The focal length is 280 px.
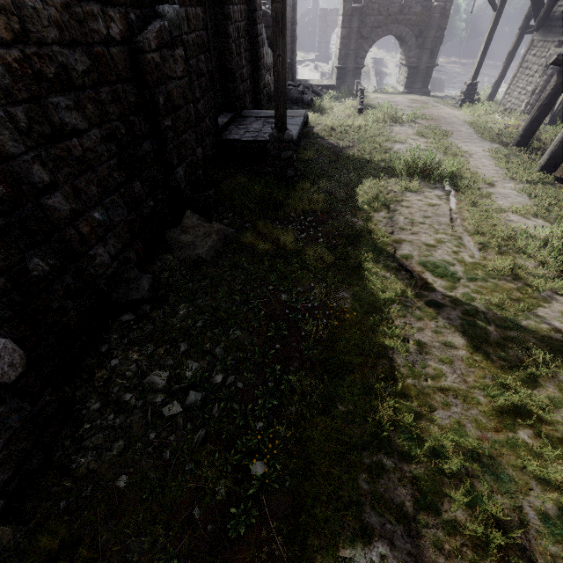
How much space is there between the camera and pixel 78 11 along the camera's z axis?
3336 mm

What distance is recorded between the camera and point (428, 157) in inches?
286

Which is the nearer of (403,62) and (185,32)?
(185,32)

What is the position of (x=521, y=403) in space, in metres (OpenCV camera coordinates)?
(2.62, 1.33, 3.08)

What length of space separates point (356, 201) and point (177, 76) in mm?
4372

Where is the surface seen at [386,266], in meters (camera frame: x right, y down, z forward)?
(1.78, -0.26, 4.76)

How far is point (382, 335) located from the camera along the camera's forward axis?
12.4 feet

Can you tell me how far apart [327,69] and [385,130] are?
135 ft

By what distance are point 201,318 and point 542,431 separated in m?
4.19

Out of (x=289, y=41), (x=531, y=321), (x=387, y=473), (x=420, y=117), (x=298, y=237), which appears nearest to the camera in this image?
(x=387, y=473)

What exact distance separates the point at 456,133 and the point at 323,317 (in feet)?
33.2

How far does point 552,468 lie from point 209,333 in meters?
3.97

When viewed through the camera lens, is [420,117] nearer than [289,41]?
Yes

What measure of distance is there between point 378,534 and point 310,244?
13.5 ft

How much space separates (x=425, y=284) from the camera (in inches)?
175

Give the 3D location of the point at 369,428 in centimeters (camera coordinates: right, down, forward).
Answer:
(86, 145, 277)

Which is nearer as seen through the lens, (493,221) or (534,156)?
(493,221)

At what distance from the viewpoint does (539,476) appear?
2.62m

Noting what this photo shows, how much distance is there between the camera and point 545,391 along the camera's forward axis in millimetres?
3203

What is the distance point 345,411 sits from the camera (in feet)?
10.00

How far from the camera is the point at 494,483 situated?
2574 mm

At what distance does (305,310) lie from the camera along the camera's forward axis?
4297 mm

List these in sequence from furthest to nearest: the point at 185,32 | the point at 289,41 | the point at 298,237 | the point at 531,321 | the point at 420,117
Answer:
the point at 289,41
the point at 420,117
the point at 185,32
the point at 298,237
the point at 531,321
